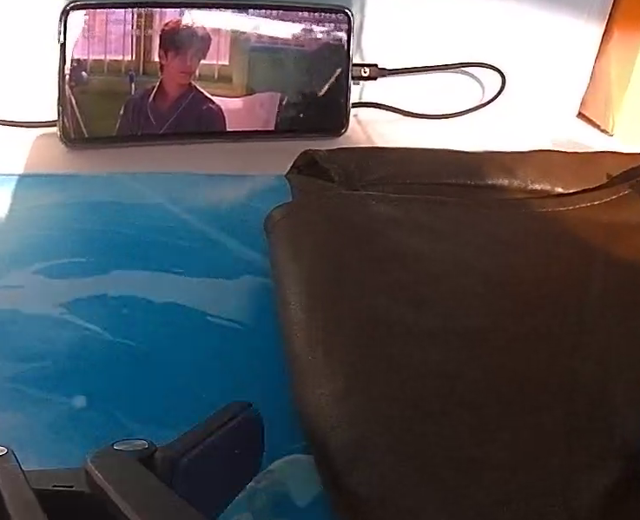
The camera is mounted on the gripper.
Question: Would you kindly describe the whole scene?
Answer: A phone lies sideways on a white surface with a cable attached, and its screen shows a person with dark hair. Below it are a glossy blue sheet and a large piece of dark brown, leather-like material. Part of a dark gripper is visible at the bottom left, and something orange is at the top right corner.

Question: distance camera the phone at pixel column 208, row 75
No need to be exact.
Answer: 33 centimeters

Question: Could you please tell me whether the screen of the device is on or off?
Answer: On, showing a picture

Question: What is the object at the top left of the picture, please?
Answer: A phone

